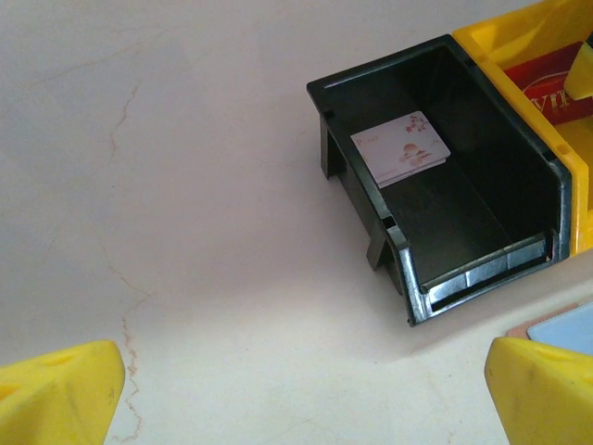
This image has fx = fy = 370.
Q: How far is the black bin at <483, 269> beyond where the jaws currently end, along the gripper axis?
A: 13.0 centimetres
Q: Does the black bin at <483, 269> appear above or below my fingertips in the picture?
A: above
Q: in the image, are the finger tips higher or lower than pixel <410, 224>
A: lower
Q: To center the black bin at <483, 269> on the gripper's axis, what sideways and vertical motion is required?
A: right: 11.8 centimetres; down: 5.8 centimetres
